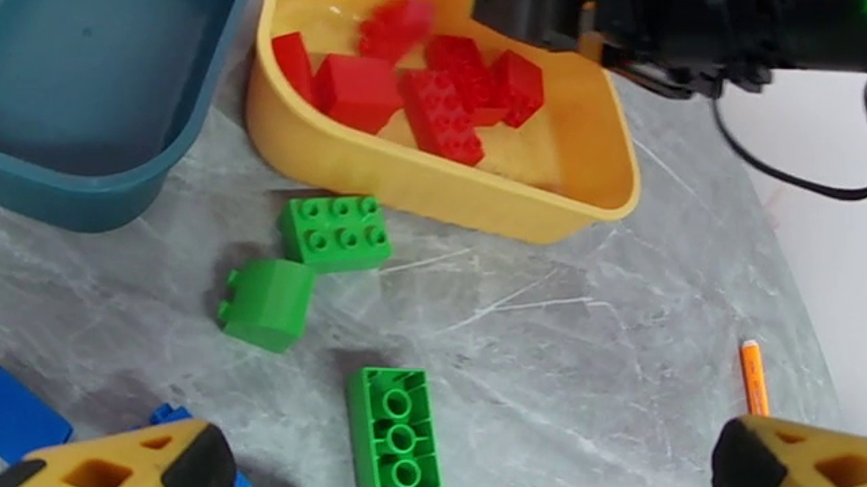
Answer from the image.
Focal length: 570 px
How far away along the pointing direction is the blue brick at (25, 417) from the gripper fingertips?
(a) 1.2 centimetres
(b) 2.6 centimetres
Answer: (b)
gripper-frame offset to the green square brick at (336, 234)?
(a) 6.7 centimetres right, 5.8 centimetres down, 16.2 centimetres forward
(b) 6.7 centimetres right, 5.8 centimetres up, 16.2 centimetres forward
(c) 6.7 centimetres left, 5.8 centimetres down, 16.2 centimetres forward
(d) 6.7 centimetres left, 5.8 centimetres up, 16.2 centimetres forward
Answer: (c)
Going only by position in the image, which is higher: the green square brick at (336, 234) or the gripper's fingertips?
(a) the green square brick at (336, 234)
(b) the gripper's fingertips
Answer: (a)
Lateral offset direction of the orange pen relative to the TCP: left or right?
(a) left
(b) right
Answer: (b)
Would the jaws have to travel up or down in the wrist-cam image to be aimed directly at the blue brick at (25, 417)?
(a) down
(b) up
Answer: (a)
